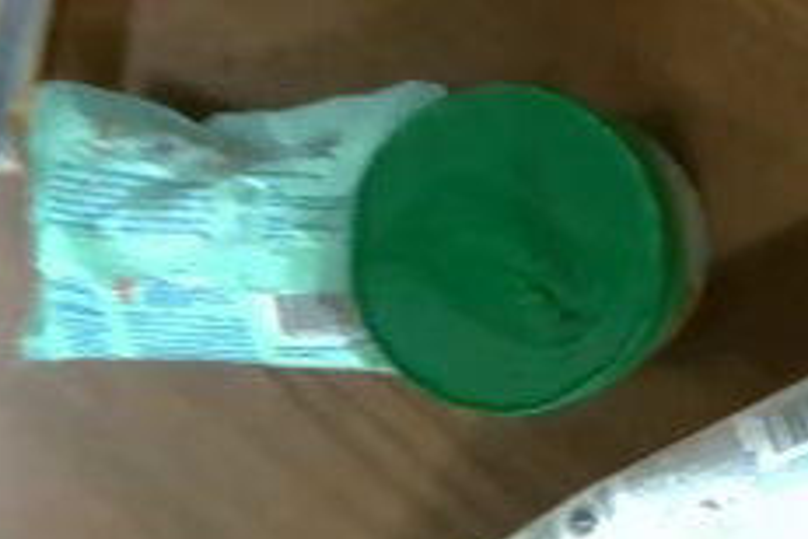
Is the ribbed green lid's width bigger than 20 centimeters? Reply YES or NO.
NO.
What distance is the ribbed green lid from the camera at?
22.6 centimeters.
